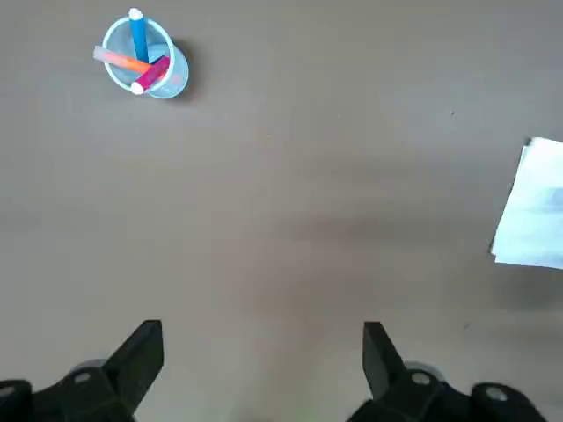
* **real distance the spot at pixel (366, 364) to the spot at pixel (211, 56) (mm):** 513
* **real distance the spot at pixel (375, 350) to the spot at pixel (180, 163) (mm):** 499
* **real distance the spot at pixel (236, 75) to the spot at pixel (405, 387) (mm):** 520
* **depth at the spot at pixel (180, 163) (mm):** 556
